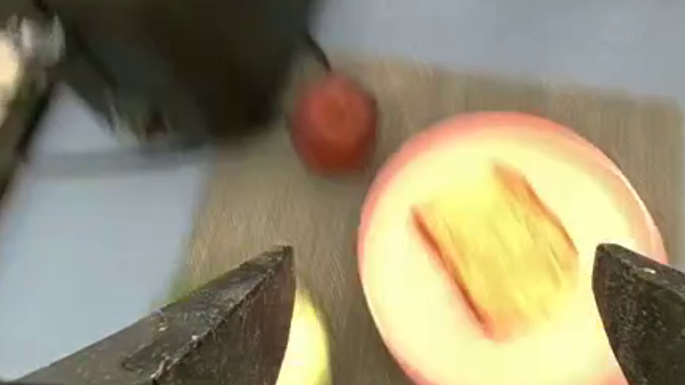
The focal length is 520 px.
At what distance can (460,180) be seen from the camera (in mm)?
353

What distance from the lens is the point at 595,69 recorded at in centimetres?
38.7

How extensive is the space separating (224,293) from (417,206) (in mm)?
277

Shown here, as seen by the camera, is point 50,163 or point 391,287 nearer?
point 391,287

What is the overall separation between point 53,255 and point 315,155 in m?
0.20

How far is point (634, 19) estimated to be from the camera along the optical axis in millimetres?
399

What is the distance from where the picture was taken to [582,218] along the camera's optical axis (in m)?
0.34

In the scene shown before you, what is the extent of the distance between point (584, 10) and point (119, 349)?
446mm

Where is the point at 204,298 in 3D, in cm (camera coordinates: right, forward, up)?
(-2.1, 8.2, -1.6)

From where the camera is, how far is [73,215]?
39.4 cm

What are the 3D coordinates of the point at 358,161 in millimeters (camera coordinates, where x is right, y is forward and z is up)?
(12, 347, 21)

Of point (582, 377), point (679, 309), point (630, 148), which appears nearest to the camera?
point (679, 309)

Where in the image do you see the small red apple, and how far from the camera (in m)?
(334, 123), 0.326 m

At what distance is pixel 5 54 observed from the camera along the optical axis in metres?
0.43

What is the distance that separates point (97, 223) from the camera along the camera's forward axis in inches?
15.33

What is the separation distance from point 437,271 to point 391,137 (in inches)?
4.22

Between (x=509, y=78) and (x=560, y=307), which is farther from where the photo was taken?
(x=509, y=78)

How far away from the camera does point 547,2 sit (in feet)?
1.36
